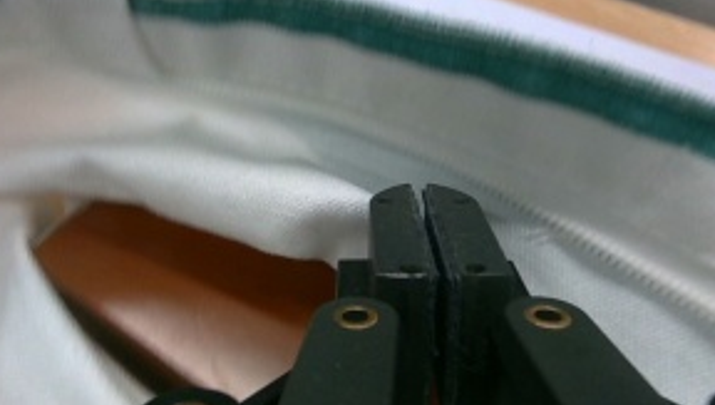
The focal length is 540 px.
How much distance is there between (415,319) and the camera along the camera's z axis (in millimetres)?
79

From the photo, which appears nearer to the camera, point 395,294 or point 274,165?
point 395,294

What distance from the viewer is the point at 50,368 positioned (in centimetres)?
10.8

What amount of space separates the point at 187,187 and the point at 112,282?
0.03 m

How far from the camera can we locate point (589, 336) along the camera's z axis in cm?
6.6

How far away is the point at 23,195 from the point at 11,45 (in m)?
0.04

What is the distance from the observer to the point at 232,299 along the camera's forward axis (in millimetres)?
115

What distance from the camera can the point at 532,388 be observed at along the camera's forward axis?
0.06m

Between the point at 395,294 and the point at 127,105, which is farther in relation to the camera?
the point at 127,105

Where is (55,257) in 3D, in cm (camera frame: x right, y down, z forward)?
(-6.9, 1.2, 12.4)

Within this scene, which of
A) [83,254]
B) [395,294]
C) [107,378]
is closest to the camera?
[395,294]

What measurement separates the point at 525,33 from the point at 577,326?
11.27 inches

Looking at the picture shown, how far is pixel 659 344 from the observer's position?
11.0cm

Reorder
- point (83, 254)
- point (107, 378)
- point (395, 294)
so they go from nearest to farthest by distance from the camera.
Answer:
point (395, 294), point (107, 378), point (83, 254)

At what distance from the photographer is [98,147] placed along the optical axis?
13.4 centimetres

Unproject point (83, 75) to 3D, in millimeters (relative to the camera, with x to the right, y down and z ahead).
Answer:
(-73, -34, 144)

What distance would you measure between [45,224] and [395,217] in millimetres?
102

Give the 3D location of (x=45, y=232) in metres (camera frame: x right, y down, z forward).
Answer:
(-0.080, 0.008, 0.141)

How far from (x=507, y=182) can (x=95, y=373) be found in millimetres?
92

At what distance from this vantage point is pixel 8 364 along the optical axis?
0.376 feet

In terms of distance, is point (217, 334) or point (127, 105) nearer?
point (217, 334)

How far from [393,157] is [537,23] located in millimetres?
248

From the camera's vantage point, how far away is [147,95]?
0.456 feet
